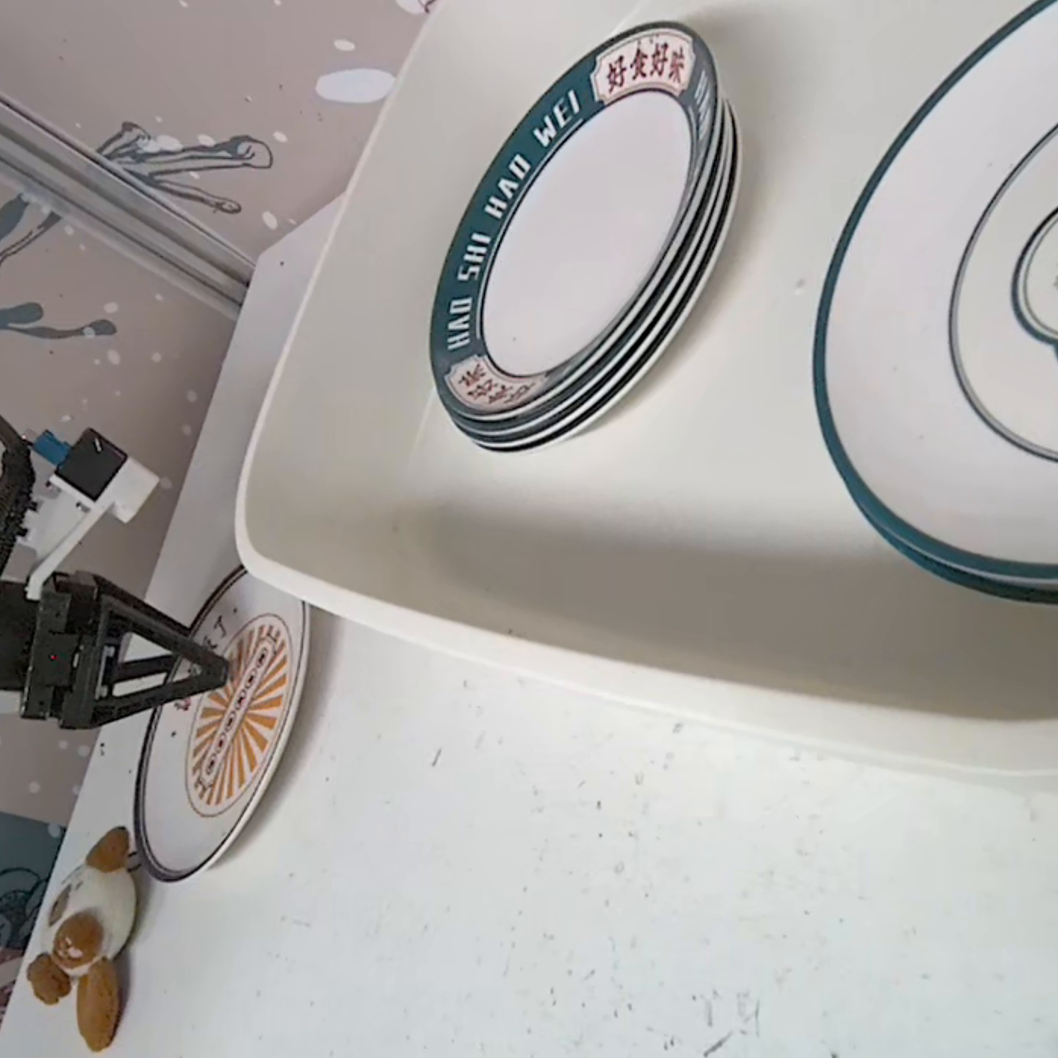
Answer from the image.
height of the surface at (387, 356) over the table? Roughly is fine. 4 cm
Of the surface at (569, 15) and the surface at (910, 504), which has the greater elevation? The surface at (569, 15)
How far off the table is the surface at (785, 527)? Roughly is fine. 0 cm
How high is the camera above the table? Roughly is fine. 25 cm
